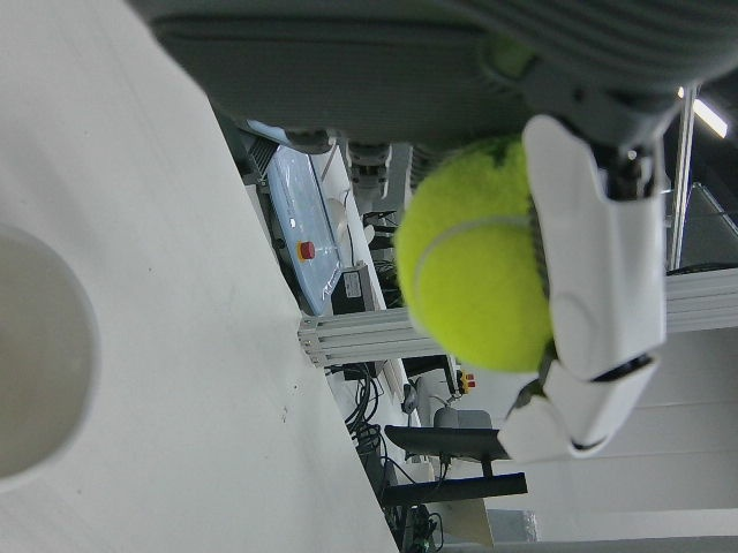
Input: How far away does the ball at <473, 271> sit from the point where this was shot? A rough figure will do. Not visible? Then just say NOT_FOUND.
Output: Its depth is about 11 cm.
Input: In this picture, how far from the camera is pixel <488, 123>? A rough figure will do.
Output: Looks like 10 cm.
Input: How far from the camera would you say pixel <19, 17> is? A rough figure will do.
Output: It's 33 cm away.
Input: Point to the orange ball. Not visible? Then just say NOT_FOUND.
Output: NOT_FOUND
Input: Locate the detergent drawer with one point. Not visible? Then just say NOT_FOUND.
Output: NOT_FOUND
